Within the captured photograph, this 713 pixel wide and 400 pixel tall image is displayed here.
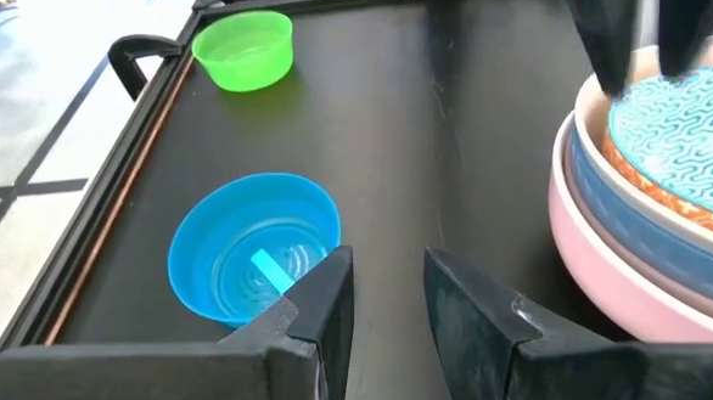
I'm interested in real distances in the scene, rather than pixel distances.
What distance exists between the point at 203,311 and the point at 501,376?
216 mm

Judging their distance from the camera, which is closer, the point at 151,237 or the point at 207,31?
the point at 151,237

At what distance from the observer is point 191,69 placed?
1.626 feet

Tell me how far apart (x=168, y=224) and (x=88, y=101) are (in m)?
1.989

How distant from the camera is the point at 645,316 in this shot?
0.176m

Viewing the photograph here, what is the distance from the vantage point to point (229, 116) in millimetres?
421

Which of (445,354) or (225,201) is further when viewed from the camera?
(225,201)

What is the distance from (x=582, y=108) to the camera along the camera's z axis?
0.200 meters

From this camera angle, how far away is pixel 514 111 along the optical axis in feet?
1.221

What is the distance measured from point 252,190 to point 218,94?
20.7cm

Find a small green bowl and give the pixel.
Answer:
[245,49]

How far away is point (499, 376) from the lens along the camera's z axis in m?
0.063

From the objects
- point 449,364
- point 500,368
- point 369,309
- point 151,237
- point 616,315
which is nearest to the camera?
point 500,368

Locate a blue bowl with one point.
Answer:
[254,244]

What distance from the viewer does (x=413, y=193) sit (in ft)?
1.050

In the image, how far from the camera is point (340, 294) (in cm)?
7.7

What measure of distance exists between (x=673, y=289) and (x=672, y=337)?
0.081 ft

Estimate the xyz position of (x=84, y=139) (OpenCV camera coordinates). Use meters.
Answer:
(-1.180, -0.264, 1.674)

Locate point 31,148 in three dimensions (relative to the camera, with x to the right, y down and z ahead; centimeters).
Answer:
(-142.2, -22.3, 167.9)
